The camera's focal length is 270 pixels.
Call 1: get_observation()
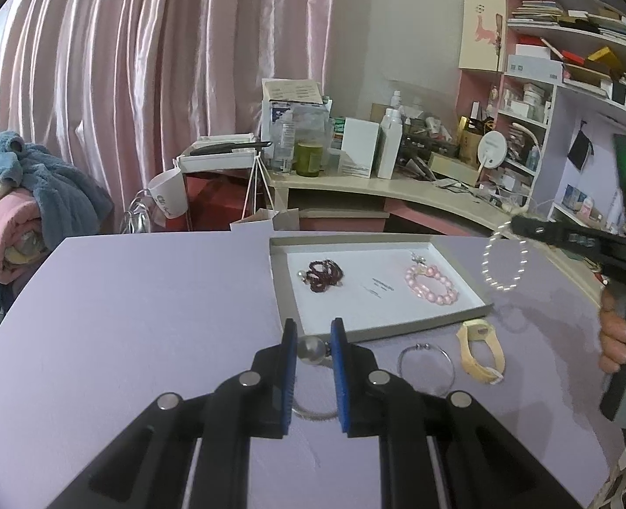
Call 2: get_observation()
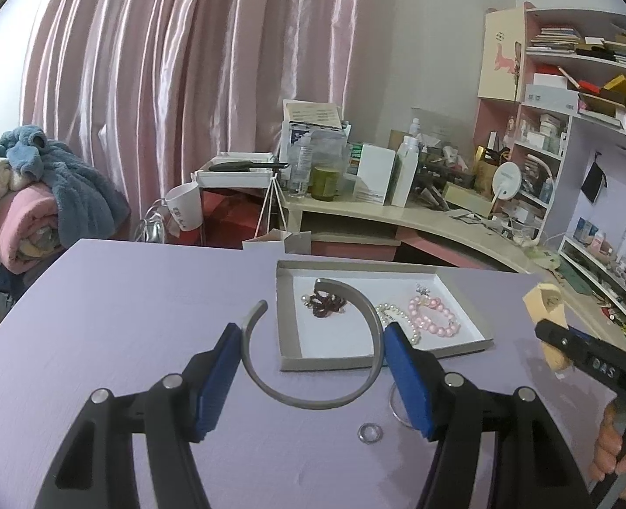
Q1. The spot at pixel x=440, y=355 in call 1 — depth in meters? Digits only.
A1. 0.275

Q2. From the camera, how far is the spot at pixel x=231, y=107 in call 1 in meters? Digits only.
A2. 0.861

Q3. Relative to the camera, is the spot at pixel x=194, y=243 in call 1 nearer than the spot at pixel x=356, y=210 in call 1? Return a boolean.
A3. true

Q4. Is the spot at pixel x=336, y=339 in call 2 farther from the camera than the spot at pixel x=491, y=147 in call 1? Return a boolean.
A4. false

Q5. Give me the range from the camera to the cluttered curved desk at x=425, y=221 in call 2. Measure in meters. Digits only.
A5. 0.814

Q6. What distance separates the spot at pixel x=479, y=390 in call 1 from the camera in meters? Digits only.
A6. 0.231

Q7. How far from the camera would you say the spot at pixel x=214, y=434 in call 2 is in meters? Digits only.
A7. 0.193

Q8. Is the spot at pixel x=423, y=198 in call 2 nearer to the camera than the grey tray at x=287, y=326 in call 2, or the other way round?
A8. grey tray at x=287, y=326 in call 2

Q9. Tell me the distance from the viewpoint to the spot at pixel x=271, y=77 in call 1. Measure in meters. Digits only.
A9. 0.877

